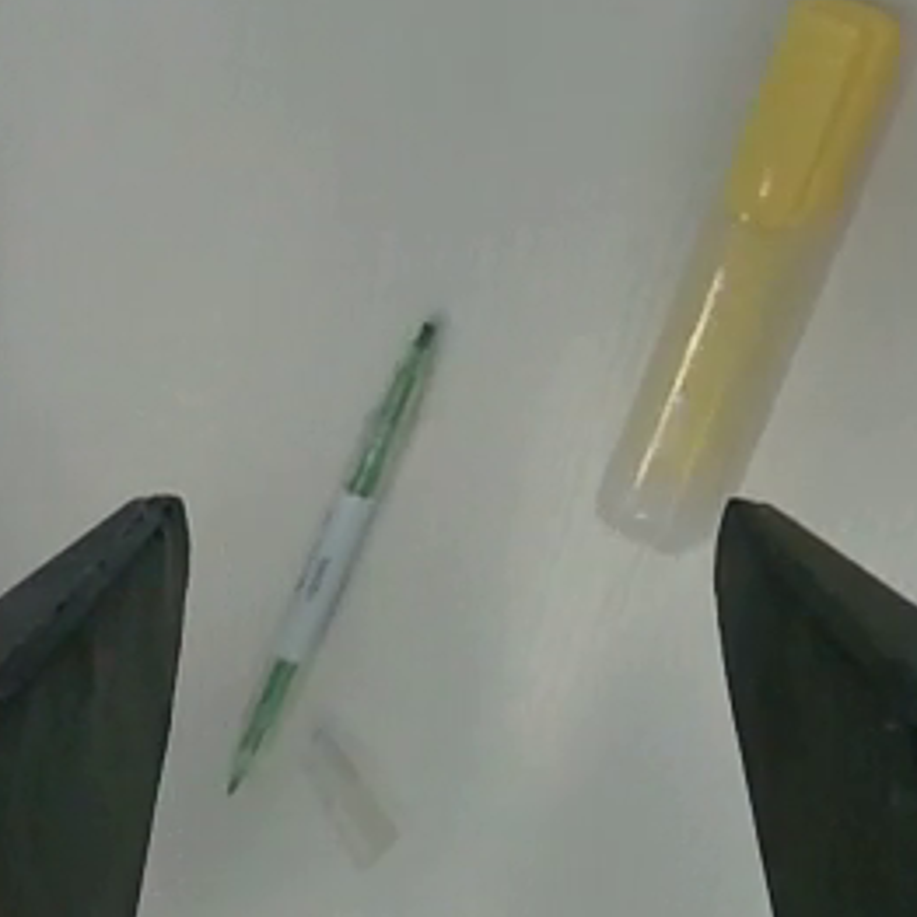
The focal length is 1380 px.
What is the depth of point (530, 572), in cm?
31.6
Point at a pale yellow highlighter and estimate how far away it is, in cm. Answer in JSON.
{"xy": [750, 274], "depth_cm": 27.8}
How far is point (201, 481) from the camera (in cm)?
36.1
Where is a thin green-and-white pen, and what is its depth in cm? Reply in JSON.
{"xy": [337, 540], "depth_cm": 33.4}
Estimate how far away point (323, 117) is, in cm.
33.7
